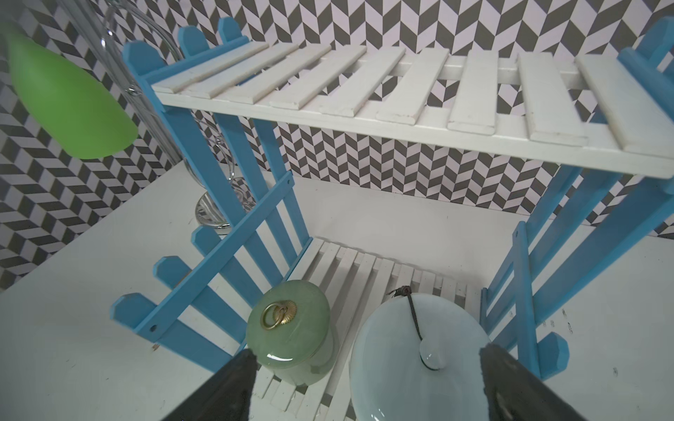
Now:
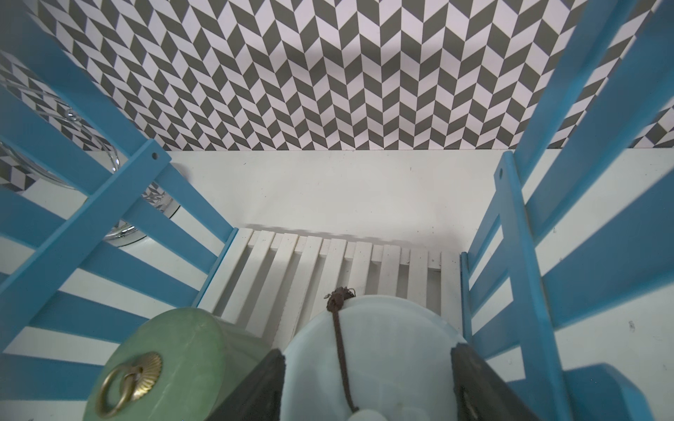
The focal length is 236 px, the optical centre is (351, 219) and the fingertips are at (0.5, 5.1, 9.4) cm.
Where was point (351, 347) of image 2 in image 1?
[419, 313]
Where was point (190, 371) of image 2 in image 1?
[312, 315]
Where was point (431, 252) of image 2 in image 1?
[458, 283]
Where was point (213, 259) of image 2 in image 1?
[295, 257]
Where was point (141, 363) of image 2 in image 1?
[285, 305]
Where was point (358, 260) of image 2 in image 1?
[402, 278]
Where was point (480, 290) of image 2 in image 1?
[494, 315]
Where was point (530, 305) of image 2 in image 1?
[524, 313]
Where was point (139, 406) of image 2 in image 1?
[284, 328]
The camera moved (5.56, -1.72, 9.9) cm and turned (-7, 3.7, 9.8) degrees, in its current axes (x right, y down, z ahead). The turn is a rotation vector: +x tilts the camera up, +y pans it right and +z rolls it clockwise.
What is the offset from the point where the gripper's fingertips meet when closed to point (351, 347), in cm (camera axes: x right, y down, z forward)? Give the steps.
Same point in image 1: (419, 313)
Lens distortion: small
With the camera's turn undone = (419, 313) rotated by (7, -3.7, -9.8) degrees = (412, 269)
Shift in y = 269 - 347 = -78 px
Pixels from centre = 269 - 219 = 50 px
Depth = (focal length * move down - pixels from centre * move ahead) / shift = (236 * (-1.72) - 50 * 9.9) / (-78) = (-405.92 - 495) / (-78) = -900.92 / (-78) = 11.6 cm
Right of the camera: about 0.0 cm
Down from the camera: about 5.9 cm
From the fingertips = (right, down, depth) - fingertips = (0.0, 5.9, 11.6) - (0.5, 5.1, 9.4) = (-0.5, 0.8, 2.2) cm
Between the fingers? no
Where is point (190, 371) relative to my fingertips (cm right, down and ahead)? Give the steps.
Same point in image 1: (312, 315)
Lens distortion: small
With the camera's turn undone = (312, 315) rotated by (7, -3.7, -9.8) degrees = (312, 290)
Shift in x = 312 - 190 = 122 px
Pixels from centre = 312 - 351 = -39 px
Depth = (focal length * move right - pixels from centre * move ahead) / shift = (236 * 5.56 - (-39) * 9.9) / 122 = (1312.16 - (-386.1)) / 122 = 1698.26 / 122 = 13.9 cm
Right of the camera: about -9.6 cm
Down from the camera: about 8.4 cm
From the fingertips = (right, down, depth) - fingertips = (-9.6, 8.4, 13.9) - (0.5, 5.1, 9.4) = (-10.1, 3.3, 4.5) cm
Between the fingers? no
